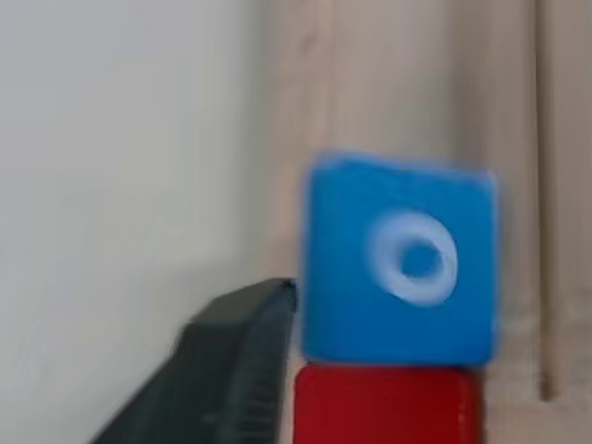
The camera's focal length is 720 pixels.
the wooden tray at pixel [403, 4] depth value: 14 cm
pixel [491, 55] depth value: 13 cm
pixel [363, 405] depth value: 11 cm
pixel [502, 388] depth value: 12 cm
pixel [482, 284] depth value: 11 cm
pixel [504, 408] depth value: 11 cm
